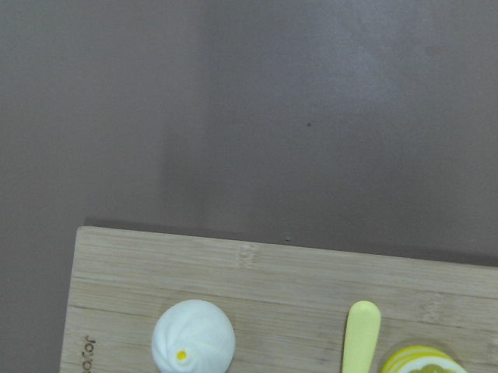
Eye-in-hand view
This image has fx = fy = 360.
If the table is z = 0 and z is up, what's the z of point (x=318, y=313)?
It's 0.7 inches up.
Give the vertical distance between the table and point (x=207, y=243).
Its height is 0.7 inches.
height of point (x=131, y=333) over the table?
It's 0.7 inches up.
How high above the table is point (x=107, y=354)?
Its height is 0.7 inches.
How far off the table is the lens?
The camera is at 11.6 inches.
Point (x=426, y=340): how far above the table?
It's 0.7 inches up.
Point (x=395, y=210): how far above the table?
It's 0.0 inches up.
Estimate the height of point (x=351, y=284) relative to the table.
It's 0.7 inches up.
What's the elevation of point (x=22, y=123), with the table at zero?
Its height is 0.0 inches.
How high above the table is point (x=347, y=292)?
It's 0.7 inches up.
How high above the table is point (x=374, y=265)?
Its height is 0.7 inches.
